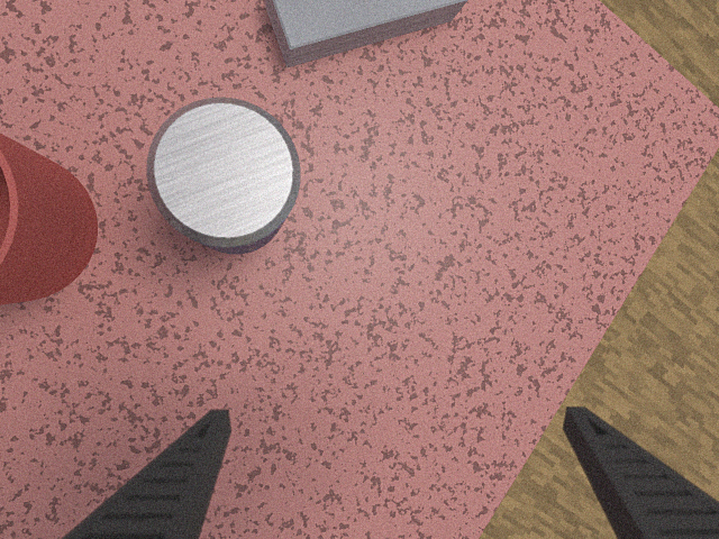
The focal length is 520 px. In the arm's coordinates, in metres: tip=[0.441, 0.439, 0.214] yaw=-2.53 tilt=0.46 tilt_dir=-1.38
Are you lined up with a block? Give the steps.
Block: pixel (349, 24)
Spot straight below the gripper: (313, 330)
Error right in the picture ≈ 0.020 m
Error up in the picture ≈ 0.196 m
Picture right, in the arm's axes = (cos(yaw), sin(yaw)) = (cos(-2.53), sin(-2.53)) = (-0.819, -0.574)
Picture up, in the arm's axes = (-sin(yaw), cos(yaw)) = (0.574, -0.819)
Move = error right · picture right + error up · picture up = 0.020 · (-0.819, -0.574) + 0.196 · (0.574, -0.819) = (0.096, -0.172) m
Goal = tip + move = (0.441, 0.439) + (0.096, -0.172) = (0.537, 0.267) m
Length of the move = √(0.096² + (-0.172)²) = 0.197 m
Lined up (within 0.02 m)? 0.197 ≥ 0.02, so no
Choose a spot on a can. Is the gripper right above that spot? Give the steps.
Can: pixel (224, 174)
Spot straight below the gripper: (313, 330)
Error right in the picture ≈ -0.052 m
Error up in the picture ≈ 0.083 m
Picture right, in the arm's axes = (cos(yaw), sin(yaw)) = (cos(-2.53), sin(-2.53)) = (-0.819, -0.574)
Picture up, in the arm's axes = (-sin(yaw), cos(yaw)) = (0.574, -0.819)
Move = error right · picture right + error up · picture up = -0.052 · (-0.819, -0.574) + 0.083 · (0.574, -0.819) = (0.090, -0.038) m
Goal = tip + move = (0.441, 0.439) + (0.090, -0.038) = (0.531, 0.401) m
Length of the move = √(0.090² + (-0.038)²) = 0.098 m
Lined up (within 0.02 m)? 0.098 ≥ 0.02, so no
